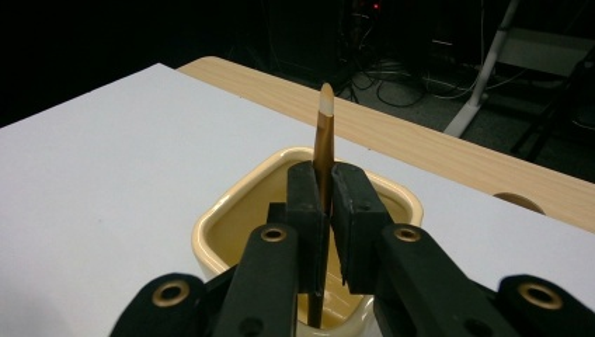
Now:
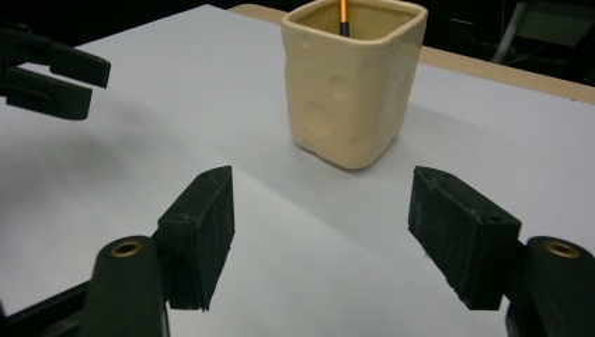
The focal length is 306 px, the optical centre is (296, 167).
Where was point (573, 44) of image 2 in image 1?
[554, 71]
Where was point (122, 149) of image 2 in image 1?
out of view
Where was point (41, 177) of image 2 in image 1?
out of view
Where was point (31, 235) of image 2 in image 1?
out of view
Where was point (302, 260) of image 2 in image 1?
out of view
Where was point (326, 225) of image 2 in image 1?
out of view
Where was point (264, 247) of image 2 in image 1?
out of view
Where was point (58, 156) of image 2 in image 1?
out of view
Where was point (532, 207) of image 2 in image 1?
out of view
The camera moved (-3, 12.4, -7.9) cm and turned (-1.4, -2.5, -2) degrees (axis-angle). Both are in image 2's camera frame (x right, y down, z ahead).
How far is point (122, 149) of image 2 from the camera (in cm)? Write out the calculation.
Same point in image 1: out of view, so can't triangulate
Depth by eye ≈ 28.9 cm
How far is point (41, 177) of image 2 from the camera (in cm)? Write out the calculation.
Same point in image 1: out of view, so can't triangulate
Depth by eye ≈ 26.6 cm
